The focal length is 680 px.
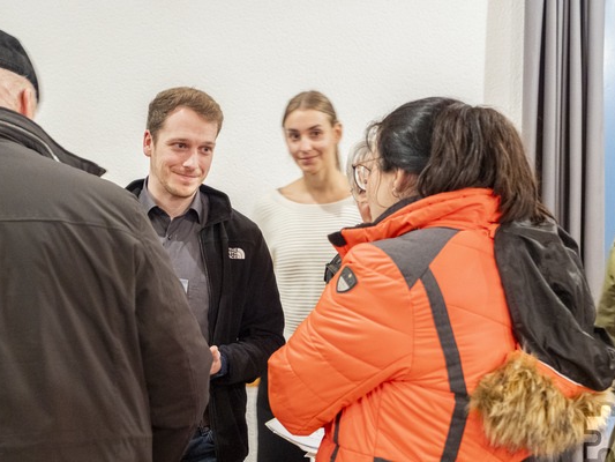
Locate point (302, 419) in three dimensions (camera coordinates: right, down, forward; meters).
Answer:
(-0.01, 0.39, 1.40)

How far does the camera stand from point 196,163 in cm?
205

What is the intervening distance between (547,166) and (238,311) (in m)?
1.45

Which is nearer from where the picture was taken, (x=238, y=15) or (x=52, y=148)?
(x=52, y=148)

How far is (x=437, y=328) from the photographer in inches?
50.3

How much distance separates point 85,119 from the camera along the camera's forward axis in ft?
9.82

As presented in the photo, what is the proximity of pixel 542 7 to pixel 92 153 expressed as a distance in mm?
1998

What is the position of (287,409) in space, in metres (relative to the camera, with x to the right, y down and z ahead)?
(-0.04, 0.37, 1.40)

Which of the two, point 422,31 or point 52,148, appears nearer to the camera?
point 52,148

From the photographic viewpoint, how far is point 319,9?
293 cm

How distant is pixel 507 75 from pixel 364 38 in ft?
2.06

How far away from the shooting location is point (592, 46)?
274 cm

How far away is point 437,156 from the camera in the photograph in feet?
4.51

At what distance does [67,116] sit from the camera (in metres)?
3.00

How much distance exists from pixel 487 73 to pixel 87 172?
2106 mm

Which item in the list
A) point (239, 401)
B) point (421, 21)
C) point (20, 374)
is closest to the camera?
point (20, 374)

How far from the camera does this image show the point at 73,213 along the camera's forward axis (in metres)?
1.15

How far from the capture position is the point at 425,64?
9.54 feet

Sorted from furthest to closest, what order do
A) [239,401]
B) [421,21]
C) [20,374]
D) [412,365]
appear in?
[421,21]
[239,401]
[412,365]
[20,374]

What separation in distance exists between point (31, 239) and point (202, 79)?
1974mm

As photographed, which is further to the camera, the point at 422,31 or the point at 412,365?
the point at 422,31

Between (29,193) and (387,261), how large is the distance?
2.11 feet

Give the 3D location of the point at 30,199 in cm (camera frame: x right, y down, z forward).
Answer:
(-46, -5, 111)
